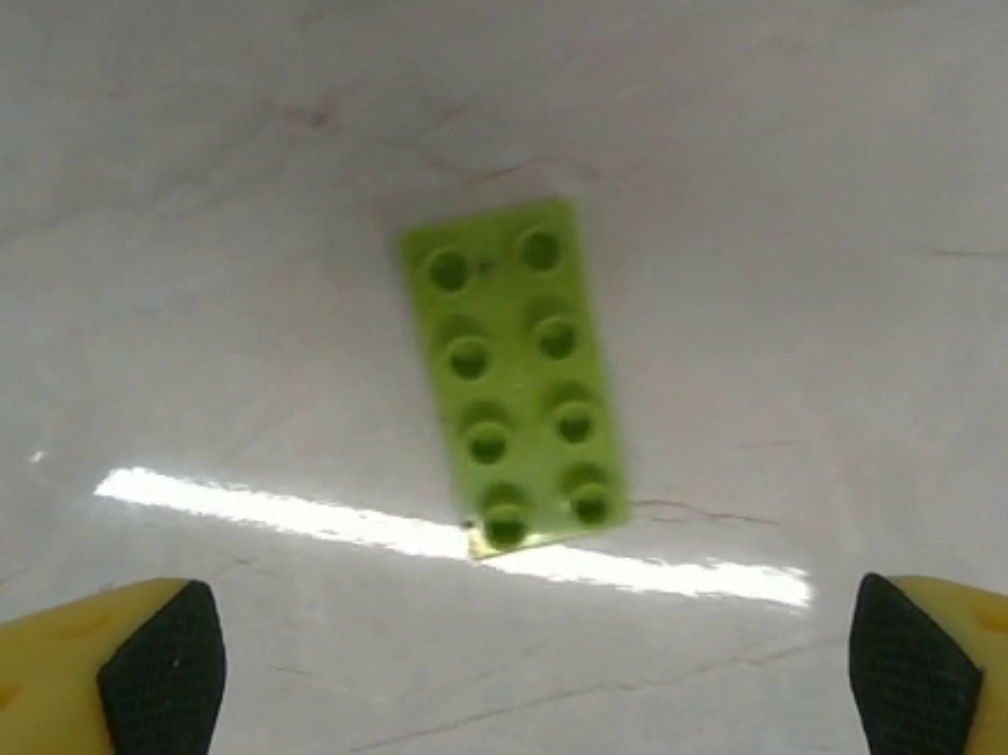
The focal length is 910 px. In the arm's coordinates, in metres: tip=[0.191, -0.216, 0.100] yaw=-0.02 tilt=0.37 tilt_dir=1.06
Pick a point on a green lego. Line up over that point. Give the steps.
Green lego: pixel (499, 292)
Spot straight below the gripper: (462, 431)
Offset right in the picture ≈ 0.006 m
Offset up in the picture ≈ 0.025 m
Picture right, in the arm's axes = (cos(yaw), sin(yaw)) = (cos(-0.02), sin(-0.02)) = (1.000, -0.020)
Picture up, in the arm's axes = (-sin(yaw), cos(yaw)) = (0.020, 1.000)
Move = offset right × picture right + offset up × picture up = 0.006 × (1.000, -0.020) + 0.025 × (0.020, 1.000) = (0.007, 0.025) m
Target = tip + move = (0.191, -0.216) + (0.007, 0.025) = (0.198, -0.191) m
Distance to move = √(0.007² + 0.025²) = 0.026 m
Lined up before the move (within 0.02 m)? 0.026 ≥ 0.02, so no
